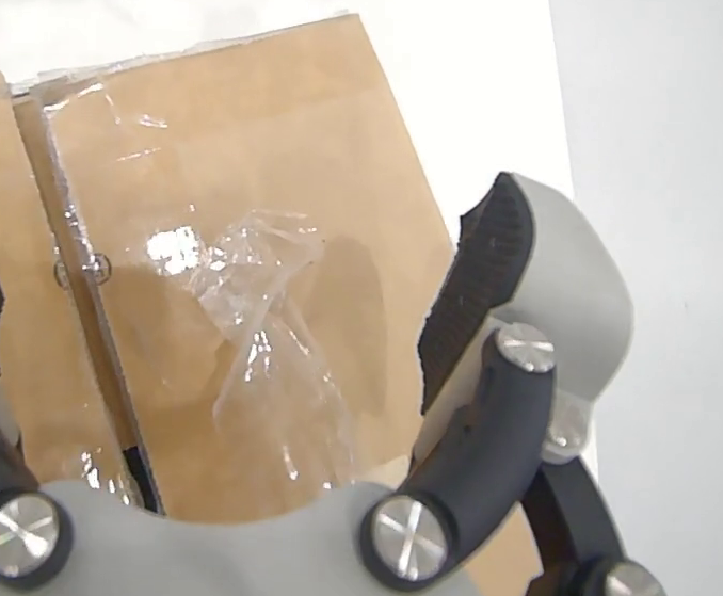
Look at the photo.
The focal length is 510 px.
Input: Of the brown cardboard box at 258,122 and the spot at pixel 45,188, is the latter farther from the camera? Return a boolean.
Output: false
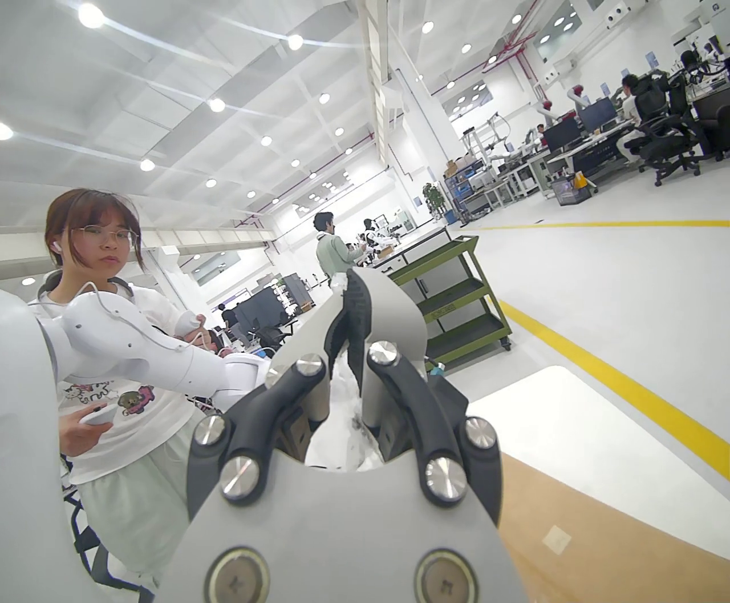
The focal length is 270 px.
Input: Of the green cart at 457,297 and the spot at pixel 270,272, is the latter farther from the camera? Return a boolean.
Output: true
